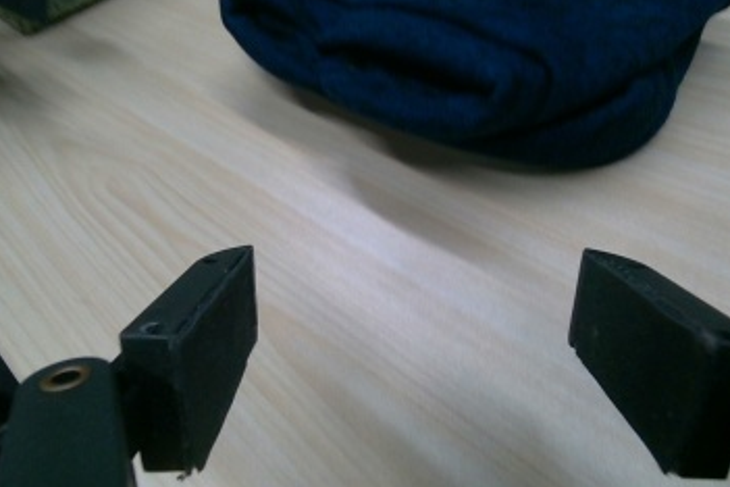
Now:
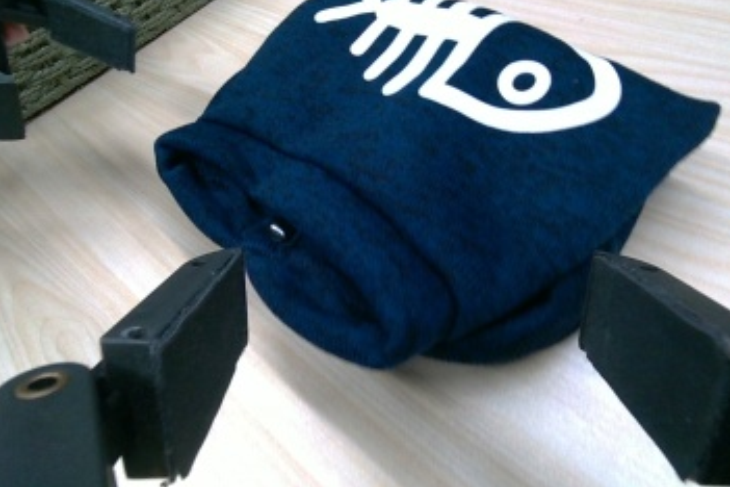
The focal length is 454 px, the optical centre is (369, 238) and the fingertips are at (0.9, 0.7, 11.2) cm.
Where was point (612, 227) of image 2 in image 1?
[687, 29]
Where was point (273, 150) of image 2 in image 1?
[338, 4]
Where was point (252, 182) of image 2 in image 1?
[318, 31]
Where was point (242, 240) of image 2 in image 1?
[314, 67]
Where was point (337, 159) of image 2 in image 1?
out of view
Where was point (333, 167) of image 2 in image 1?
[406, 1]
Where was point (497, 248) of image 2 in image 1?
[581, 39]
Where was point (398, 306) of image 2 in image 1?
[502, 64]
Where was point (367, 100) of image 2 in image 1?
out of view
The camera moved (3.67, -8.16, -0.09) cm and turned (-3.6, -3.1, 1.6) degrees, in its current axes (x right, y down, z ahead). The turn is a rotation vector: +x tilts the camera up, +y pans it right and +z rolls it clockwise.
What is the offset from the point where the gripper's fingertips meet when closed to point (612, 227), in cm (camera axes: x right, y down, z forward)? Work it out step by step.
In image 1: (687, 29)
Lens distortion: small
Corrected for the turn = (687, 29) rotated by (3.6, 3.1, -1.6) degrees = (730, -26)
Parallax in y = -26 - 227 = -253 px
Pixels from centre = -26 - 238 = -264 px
Depth = (focal length × move down - pixels from centre × move ahead) / parallax = (454 × (-8.16) - (-264) × (-0.09)) / (-253) = (-3704.64 - 23.76) / (-253) = -3728.4 / (-253) = 14.7 cm
Right of the camera = (x - centre x) × depth / focal length = (612 - 369) × 14.7 / 454 = 7.9 cm
Down from the camera = (y - centre y) × depth / focal length = (227 - 238) × 14.7 / 454 = -0.4 cm
From the fingertips = (right, down, depth) - fingertips = (7.9, -0.4, 14.7) - (0.9, 0.7, 11.2) = (7.0, -1.1, 3.5) cm
Between the fingers? no
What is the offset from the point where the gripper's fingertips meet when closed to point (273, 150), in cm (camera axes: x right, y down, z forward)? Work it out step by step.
In image 1: (338, 4)
Lens distortion: small
Corrected for the turn = (338, 4) rotated by (3.6, 3.1, -1.6) degrees = (355, -32)
Parallax in y = -32 - 150 = -182 px
Pixels from centre = -32 - 238 = -270 px
Depth = (focal length × move down - pixels from centre × move ahead) / parallax = (454 × (-8.16) - (-270) × (-0.09)) / (-182) = (-3704.64 - 24.3) / (-182) = -3728.94 / (-182) = 20.5 cm
Right of the camera = (x - centre x) × depth / focal length = (273 - 369) × 20.5 / 454 = -4.3 cm
Down from the camera = (y - centre y) × depth / focal length = (150 - 238) × 20.5 / 454 = -4.0 cm
From the fingertips = (right, down, depth) - fingertips = (-4.3, -4.0, 20.5) - (0.9, 0.7, 11.2) = (-5.2, -4.7, 9.3) cm
Between the fingers? no
